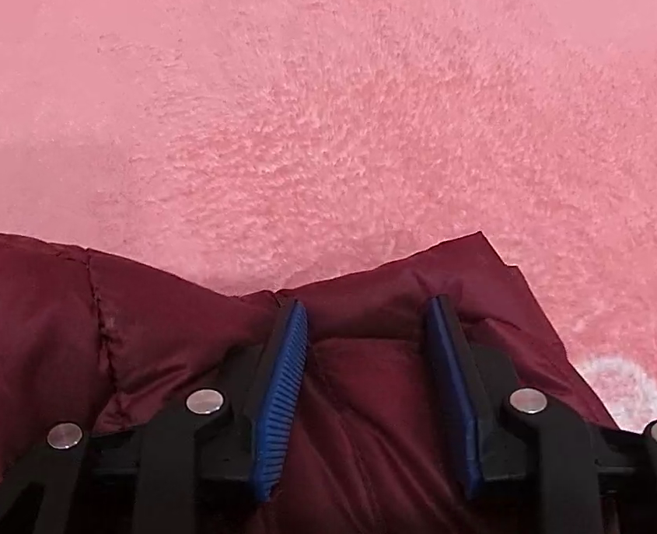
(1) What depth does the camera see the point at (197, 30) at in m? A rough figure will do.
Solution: Roughly 0.20 meters from the viewpoint.
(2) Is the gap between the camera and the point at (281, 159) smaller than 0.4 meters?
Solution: Yes
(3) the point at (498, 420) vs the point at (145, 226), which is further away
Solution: Probably the point at (145, 226).
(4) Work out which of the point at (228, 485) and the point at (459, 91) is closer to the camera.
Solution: The point at (228, 485) is nearer.
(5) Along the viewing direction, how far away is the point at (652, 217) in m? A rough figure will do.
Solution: Maybe 0.16 meters.
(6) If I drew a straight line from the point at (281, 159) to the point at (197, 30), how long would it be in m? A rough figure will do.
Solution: I'd say 0.09 meters.
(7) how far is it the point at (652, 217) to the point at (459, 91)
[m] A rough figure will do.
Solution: Estimated: 0.10 meters.
